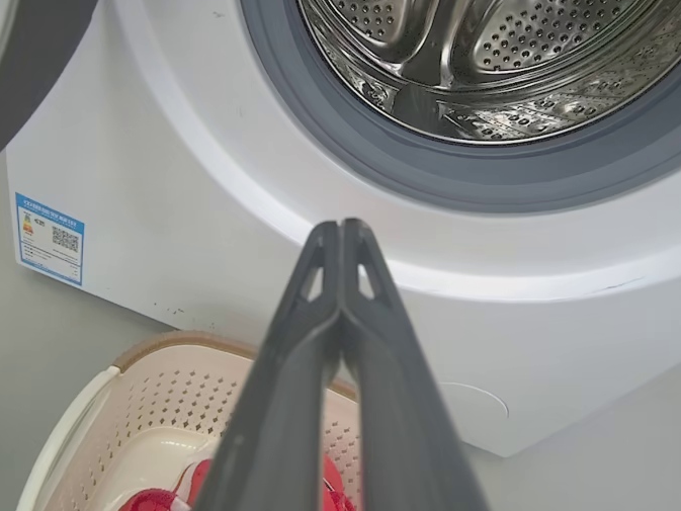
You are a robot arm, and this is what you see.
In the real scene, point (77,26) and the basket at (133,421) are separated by 0.35 m, point to point.
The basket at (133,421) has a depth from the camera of 0.48 m.
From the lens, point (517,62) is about 0.67 m away.
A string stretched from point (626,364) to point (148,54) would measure 0.48 m.
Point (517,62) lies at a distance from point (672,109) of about 0.39 m.
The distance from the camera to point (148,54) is 0.34 m.
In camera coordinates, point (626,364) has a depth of 0.46 m.
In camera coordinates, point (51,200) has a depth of 0.46 m.
